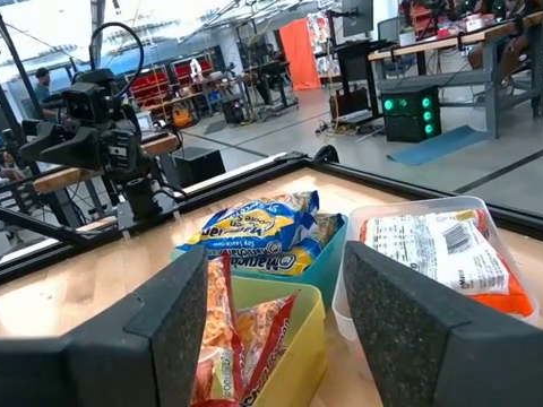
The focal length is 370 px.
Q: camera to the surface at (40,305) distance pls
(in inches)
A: 20.5 inches
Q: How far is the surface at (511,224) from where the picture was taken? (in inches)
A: 17.3 inches
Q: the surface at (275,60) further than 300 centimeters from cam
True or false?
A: true
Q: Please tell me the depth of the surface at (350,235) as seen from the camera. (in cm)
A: 37.8 centimeters
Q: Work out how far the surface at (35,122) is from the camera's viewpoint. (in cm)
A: 50.9 centimeters
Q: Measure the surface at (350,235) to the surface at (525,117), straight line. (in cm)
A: 346.8 centimeters
